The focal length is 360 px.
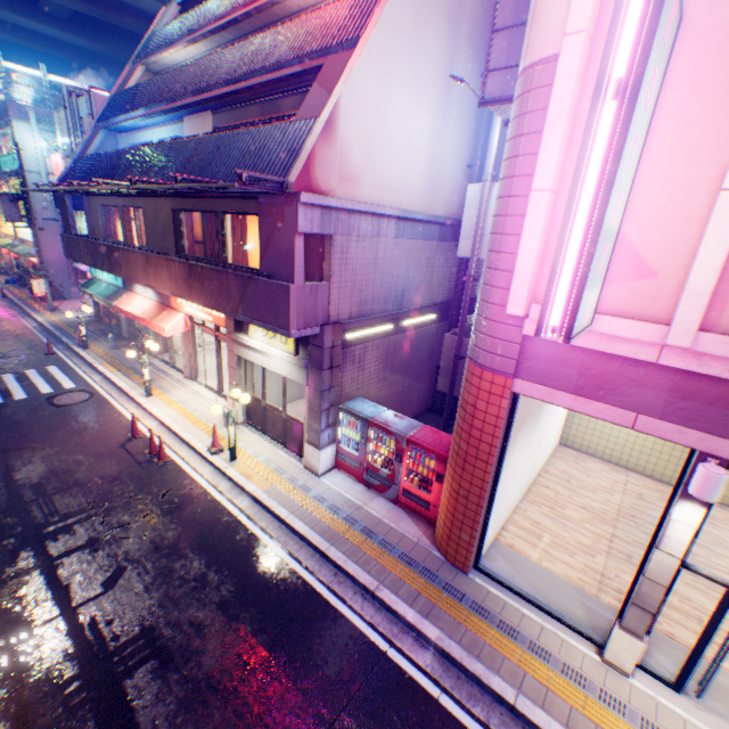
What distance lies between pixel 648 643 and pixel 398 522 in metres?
5.08

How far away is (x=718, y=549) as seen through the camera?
29.3ft

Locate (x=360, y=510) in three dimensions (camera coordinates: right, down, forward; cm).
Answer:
(-10, 371, 923)

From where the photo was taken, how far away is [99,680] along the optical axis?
566 cm

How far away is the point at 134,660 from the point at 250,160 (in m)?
10.1

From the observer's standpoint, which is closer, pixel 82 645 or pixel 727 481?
pixel 82 645

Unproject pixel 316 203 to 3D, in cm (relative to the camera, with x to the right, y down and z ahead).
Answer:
(-103, -342, 774)

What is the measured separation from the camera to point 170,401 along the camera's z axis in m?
13.9

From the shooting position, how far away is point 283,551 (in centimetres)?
815

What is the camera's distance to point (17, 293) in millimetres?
28891

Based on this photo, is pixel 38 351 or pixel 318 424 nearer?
pixel 318 424

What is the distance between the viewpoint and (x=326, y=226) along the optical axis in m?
8.23

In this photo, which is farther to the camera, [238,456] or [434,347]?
[434,347]

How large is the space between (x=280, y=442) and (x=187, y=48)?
1714 cm

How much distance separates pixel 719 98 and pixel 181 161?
39.4 ft

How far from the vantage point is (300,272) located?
8117 mm

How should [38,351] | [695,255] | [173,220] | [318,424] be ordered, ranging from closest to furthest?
[695,255] → [318,424] → [173,220] → [38,351]

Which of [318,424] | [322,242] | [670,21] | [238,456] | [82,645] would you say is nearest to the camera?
[670,21]

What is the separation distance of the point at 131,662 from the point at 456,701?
5256mm

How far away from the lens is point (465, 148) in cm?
1188

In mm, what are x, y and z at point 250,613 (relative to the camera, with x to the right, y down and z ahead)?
(-2138, 4649, 6809)

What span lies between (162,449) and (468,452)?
28.8ft

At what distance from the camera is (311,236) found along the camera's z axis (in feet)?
29.9
